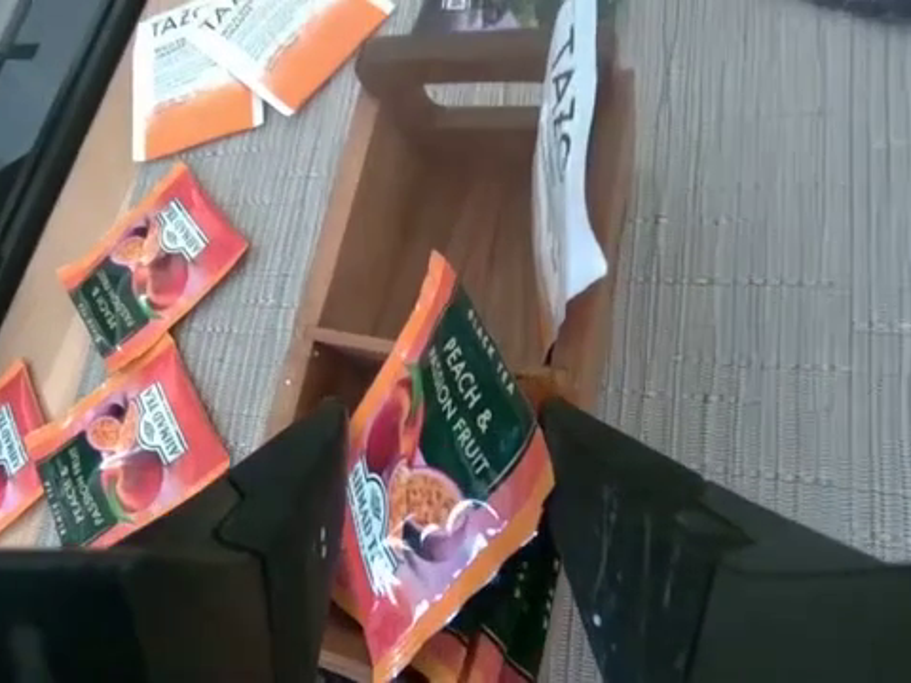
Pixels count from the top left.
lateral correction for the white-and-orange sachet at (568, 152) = right
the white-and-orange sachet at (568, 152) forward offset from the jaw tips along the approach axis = 24 mm
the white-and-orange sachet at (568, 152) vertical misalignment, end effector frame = up by 48 mm
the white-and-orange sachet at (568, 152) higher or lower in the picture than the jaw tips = higher
